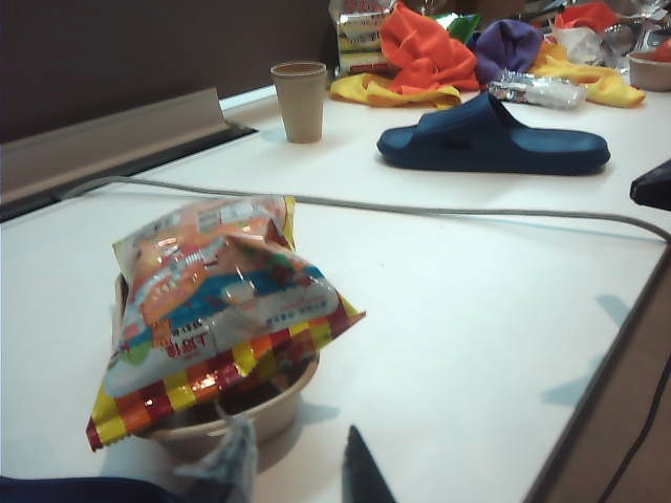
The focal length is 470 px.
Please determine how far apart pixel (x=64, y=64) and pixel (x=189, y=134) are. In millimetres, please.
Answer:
about 185 millimetres
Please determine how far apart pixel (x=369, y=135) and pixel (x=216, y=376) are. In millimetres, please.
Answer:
about 535 millimetres
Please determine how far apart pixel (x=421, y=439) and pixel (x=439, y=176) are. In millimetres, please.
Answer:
about 373 millimetres
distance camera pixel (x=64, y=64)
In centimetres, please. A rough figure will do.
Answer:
about 61 centimetres
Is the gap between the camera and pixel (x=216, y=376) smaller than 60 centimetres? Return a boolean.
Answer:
true
